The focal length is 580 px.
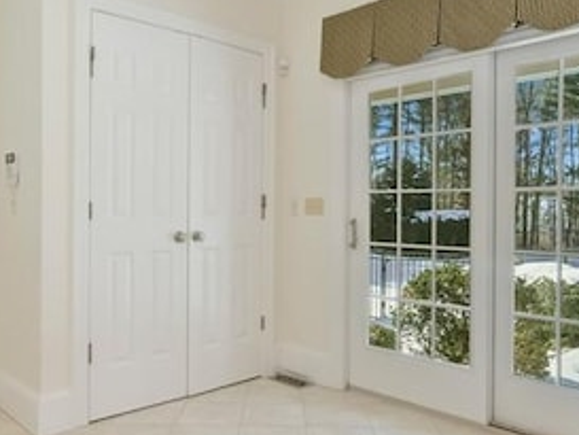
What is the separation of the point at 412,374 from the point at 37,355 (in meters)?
1.94

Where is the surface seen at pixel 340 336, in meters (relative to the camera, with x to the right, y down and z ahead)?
(0.29, 0.70, 3.45)

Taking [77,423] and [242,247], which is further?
[242,247]

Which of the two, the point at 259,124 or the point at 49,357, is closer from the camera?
the point at 49,357

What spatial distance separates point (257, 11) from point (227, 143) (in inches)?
34.6

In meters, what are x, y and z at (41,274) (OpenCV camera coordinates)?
(-1.19, 0.27, 2.69)

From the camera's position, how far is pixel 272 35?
3734 mm

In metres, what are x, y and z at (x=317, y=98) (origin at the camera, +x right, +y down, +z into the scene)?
(0.16, -0.72, 3.59)

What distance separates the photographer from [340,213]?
3.46 metres

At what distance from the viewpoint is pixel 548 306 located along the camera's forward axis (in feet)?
8.99

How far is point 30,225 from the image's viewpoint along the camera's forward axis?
9.10 ft

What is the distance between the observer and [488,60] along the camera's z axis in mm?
2923

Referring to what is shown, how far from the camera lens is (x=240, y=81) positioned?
3.54m

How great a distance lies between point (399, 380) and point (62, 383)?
70.1 inches

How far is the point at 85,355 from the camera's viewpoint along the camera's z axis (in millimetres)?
2818

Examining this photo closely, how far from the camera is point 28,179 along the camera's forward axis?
279 cm

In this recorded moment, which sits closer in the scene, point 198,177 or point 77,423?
point 77,423

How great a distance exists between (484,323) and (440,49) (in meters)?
1.40

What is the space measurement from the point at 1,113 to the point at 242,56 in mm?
1426

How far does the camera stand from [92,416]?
9.28 feet

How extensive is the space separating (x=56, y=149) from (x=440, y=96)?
1967 mm
